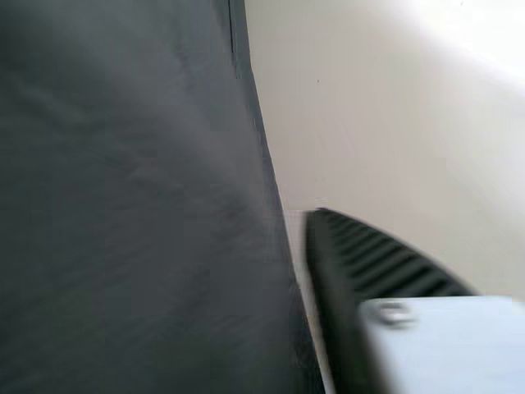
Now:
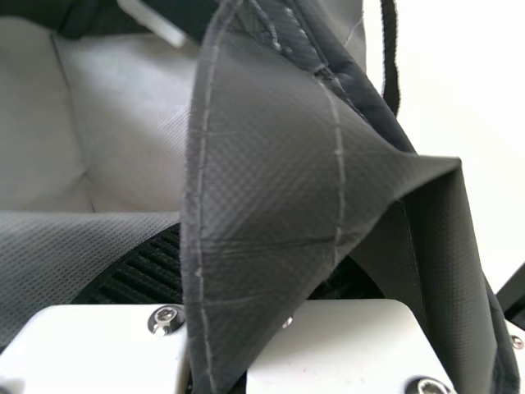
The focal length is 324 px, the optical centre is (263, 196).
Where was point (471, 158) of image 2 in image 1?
out of view
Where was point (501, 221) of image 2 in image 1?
out of view
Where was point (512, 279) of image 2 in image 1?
out of view
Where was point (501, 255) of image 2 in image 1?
out of view
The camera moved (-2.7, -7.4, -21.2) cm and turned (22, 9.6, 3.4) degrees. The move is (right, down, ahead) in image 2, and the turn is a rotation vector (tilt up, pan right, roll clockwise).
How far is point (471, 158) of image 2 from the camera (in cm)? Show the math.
In image 1: out of view, so can't triangulate
Depth by eye: about 28.2 cm
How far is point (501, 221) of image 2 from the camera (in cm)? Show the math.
In image 1: out of view, so can't triangulate
Depth by eye: about 29.0 cm
